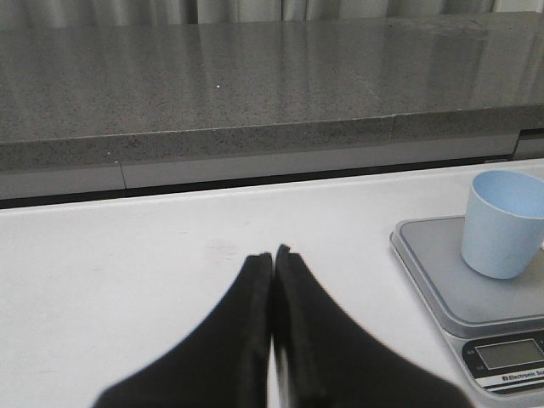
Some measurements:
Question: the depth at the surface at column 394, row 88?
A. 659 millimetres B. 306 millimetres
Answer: A

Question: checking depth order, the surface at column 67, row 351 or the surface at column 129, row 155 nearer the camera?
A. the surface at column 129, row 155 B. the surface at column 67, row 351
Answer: B

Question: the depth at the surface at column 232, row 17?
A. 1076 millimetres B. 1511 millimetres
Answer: A

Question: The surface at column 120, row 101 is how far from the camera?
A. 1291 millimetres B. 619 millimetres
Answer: B

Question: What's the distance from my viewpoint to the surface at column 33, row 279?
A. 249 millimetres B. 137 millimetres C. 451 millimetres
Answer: C

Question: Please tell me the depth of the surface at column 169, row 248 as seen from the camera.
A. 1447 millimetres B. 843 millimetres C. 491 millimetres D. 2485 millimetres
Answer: C

